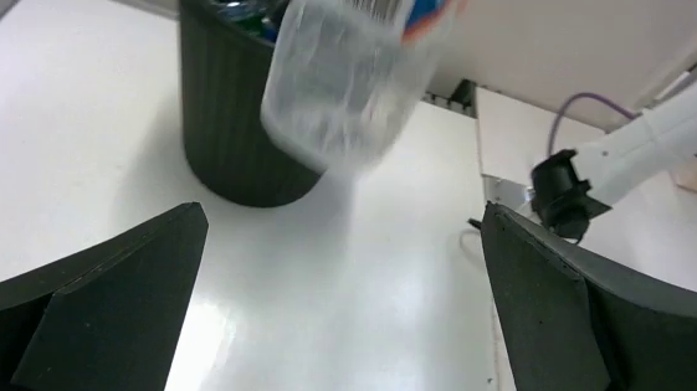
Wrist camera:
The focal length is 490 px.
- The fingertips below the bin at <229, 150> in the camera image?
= yes
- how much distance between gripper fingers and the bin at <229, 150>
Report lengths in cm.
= 37.0
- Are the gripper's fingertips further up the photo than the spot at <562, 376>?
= yes
